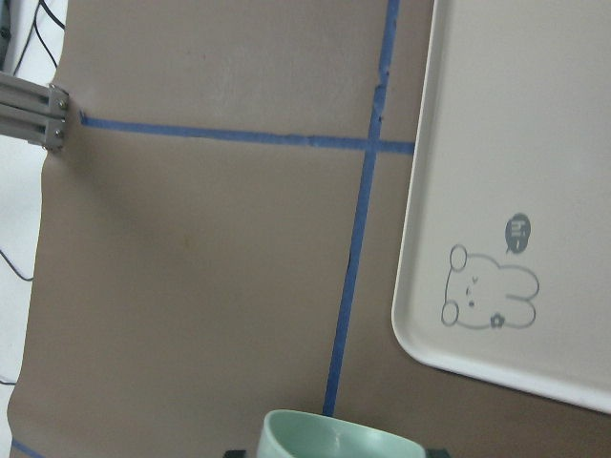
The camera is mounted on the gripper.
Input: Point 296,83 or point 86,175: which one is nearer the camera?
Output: point 296,83
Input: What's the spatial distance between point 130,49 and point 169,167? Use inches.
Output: The distance is about 5.7 inches.
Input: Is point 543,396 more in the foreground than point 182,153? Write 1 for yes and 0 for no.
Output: 1
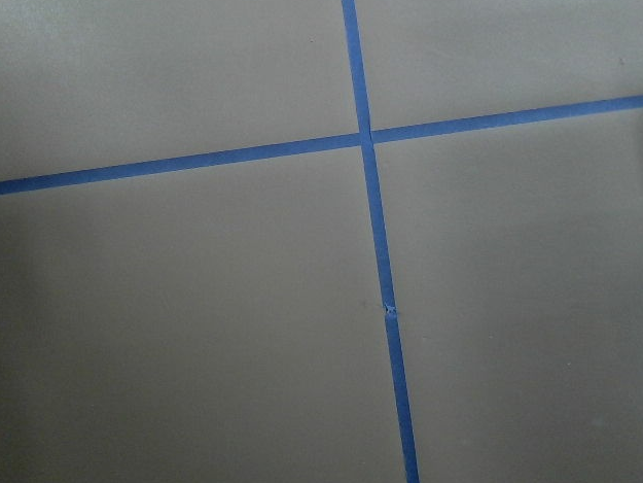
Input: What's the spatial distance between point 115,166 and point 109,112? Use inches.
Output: The distance is about 1.6 inches.
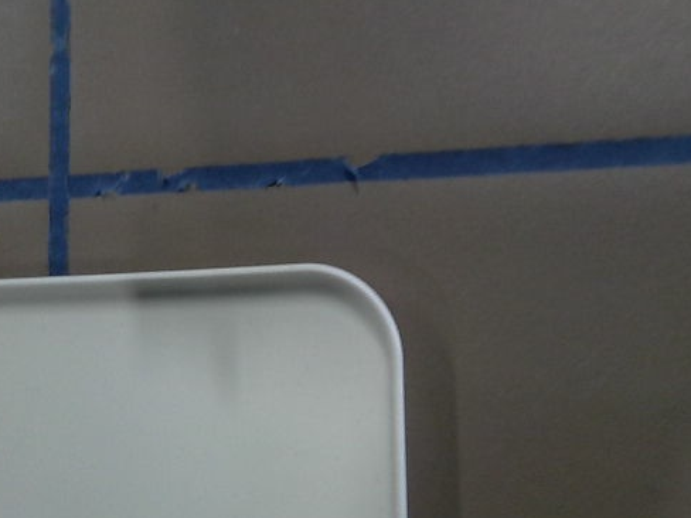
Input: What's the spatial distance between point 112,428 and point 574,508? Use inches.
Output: The distance is about 6.9 inches.
